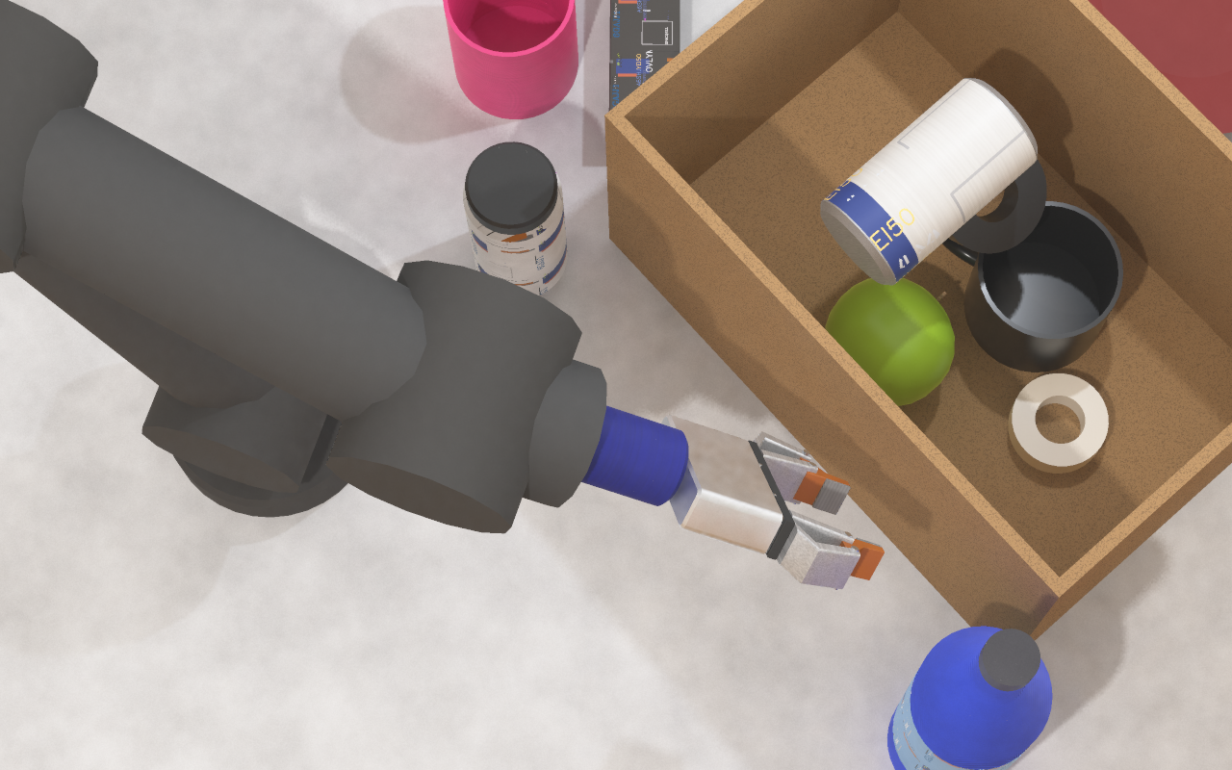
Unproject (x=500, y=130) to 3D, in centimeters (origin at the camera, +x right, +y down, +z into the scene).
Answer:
(-7.8, -17.0, 178.4)

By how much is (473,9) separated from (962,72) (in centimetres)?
33.0

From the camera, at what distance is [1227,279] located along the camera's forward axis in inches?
65.40

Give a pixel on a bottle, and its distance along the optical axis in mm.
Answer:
(972, 703), 1442 mm

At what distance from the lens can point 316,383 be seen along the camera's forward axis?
4.458ft

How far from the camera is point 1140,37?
179.3 cm

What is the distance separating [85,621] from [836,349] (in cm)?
52.6

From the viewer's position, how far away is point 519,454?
1.371 m

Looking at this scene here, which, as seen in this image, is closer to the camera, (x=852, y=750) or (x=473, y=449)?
(x=473, y=449)

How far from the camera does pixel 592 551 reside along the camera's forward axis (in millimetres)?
1705

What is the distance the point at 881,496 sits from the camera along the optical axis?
1643 millimetres

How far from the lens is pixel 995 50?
5.611 ft

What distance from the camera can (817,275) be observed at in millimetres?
1750

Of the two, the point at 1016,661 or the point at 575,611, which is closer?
the point at 1016,661

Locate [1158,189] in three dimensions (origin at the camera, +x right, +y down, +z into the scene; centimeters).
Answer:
(33.6, -12.1, 165.2)

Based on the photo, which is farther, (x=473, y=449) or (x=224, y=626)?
(x=224, y=626)

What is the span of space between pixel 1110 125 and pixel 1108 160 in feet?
0.145

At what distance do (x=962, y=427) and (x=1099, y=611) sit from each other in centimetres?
14.6
